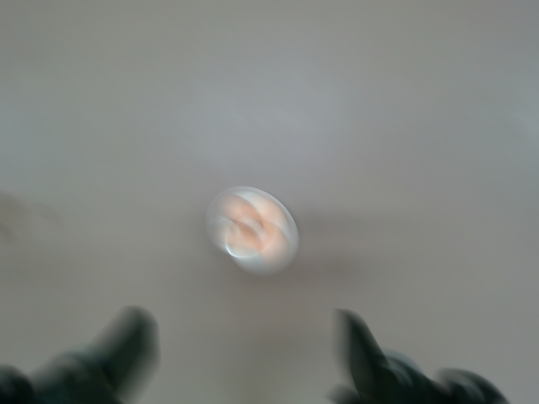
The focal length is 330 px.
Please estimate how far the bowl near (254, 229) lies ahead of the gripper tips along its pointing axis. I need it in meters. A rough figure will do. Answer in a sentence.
Measured along the approach axis, the fingertips are short of the bowl near (254, 229) by 0.39 m.

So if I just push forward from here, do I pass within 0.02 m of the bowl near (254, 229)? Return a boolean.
False

